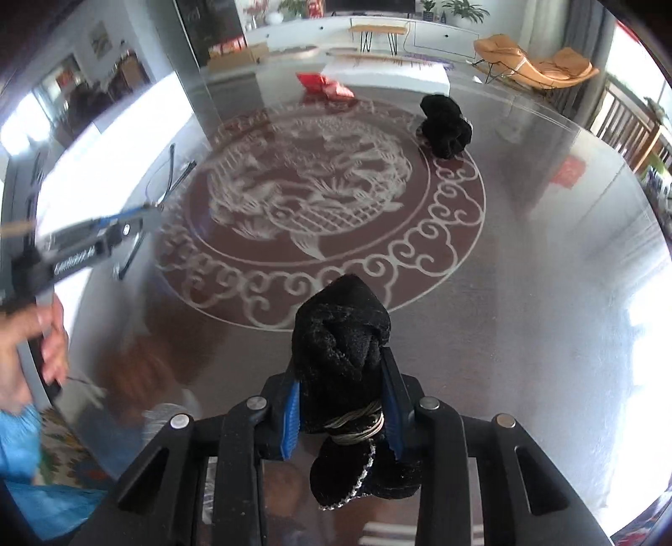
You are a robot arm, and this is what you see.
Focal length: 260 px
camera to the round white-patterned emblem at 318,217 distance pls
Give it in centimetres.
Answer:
16.9 cm
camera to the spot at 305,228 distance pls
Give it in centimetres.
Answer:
16.6 cm
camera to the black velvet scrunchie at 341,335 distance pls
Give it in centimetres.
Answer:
10.6 cm
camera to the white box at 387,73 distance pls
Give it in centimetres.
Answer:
24.7 cm
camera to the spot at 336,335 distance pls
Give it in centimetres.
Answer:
10.7 cm
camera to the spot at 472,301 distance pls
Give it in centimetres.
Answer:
13.6 cm
